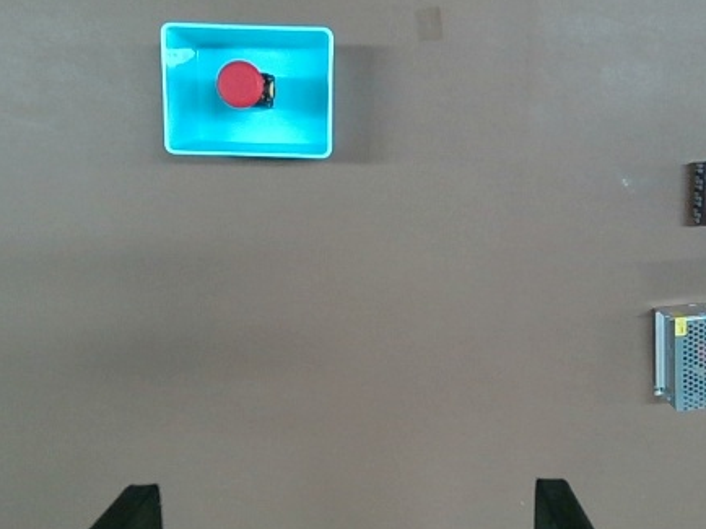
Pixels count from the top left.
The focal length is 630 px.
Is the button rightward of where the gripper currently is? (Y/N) N.
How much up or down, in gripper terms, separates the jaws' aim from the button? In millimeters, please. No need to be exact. Up 174 mm.
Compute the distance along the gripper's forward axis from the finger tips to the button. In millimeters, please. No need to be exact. 374 mm.
